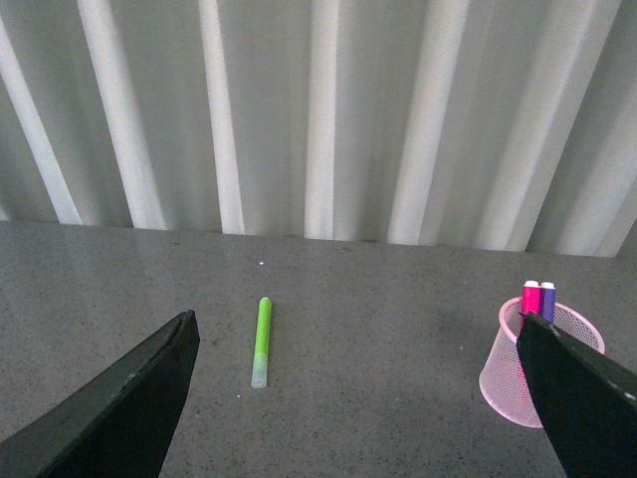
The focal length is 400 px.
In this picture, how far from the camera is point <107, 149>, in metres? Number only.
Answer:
0.650
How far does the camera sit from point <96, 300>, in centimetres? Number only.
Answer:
52.5
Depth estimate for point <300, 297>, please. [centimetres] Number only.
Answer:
54.9
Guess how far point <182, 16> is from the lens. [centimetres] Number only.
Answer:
53.7
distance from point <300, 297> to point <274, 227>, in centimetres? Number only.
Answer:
20.1
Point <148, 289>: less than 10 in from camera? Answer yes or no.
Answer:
No.
